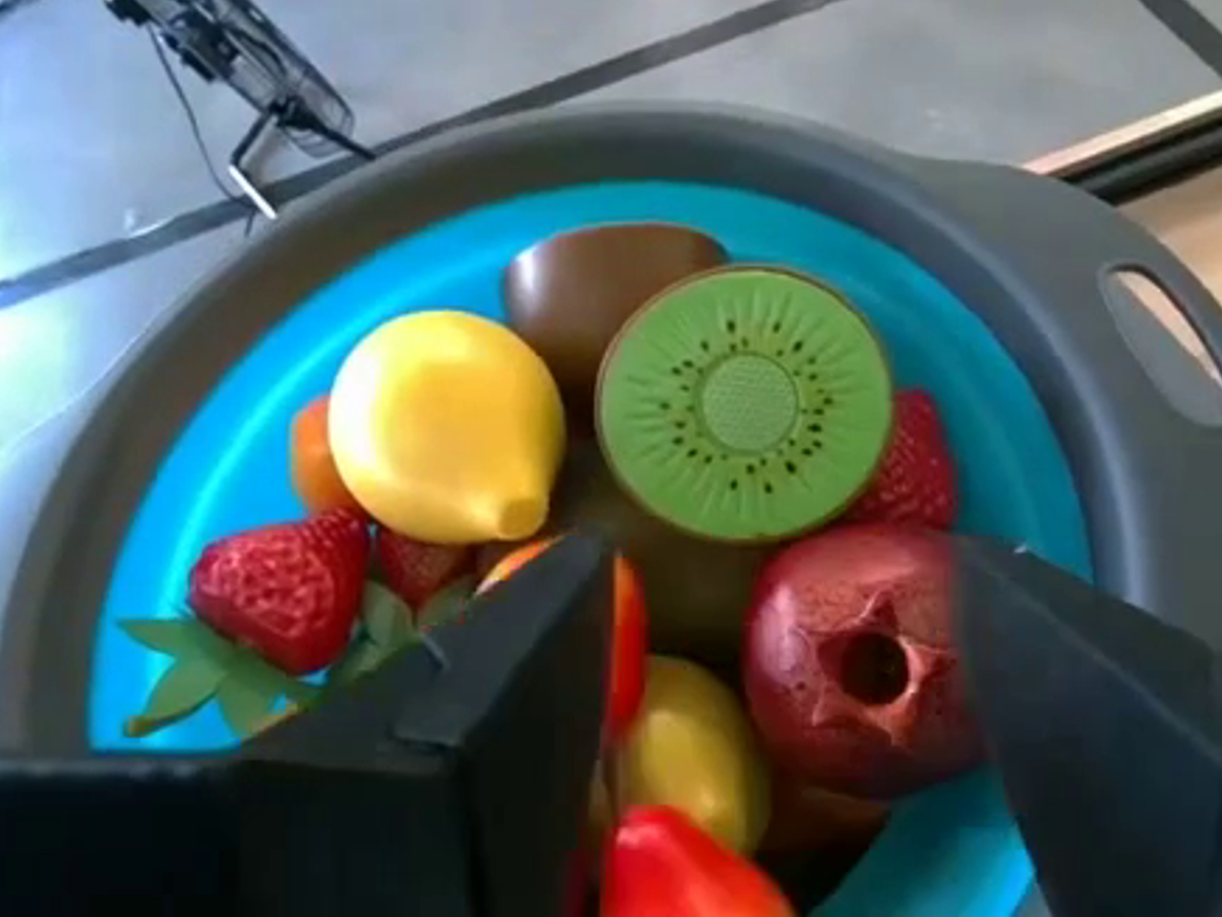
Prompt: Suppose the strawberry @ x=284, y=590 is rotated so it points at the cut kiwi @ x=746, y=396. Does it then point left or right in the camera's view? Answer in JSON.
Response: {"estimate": "right"}

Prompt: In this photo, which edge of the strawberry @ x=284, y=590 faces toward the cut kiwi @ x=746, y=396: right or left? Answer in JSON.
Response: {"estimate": "right"}

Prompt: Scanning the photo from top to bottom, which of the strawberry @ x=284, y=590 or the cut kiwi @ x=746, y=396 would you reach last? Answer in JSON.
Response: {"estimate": "the strawberry"}

